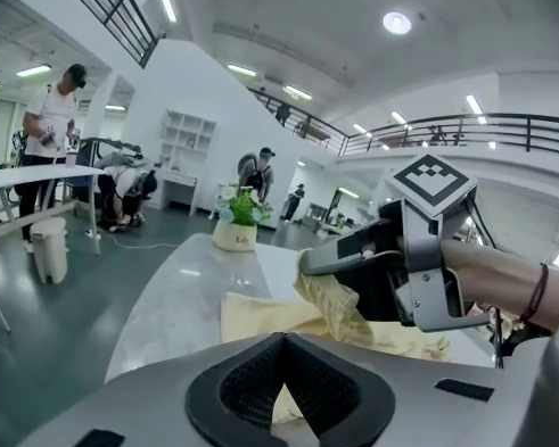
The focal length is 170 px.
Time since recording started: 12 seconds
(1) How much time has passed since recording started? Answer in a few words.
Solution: 12 seconds
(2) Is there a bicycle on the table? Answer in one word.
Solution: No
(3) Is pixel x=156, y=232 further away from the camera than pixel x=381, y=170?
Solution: no
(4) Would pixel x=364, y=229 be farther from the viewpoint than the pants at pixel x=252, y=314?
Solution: no
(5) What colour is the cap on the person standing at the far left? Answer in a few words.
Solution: Black
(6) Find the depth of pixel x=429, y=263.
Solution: 113 mm
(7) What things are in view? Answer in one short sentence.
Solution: A potted plant, a cloth on a table, grippers, a bin, shelves, railings and several people are in view.
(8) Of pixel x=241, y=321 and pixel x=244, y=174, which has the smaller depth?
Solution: pixel x=241, y=321
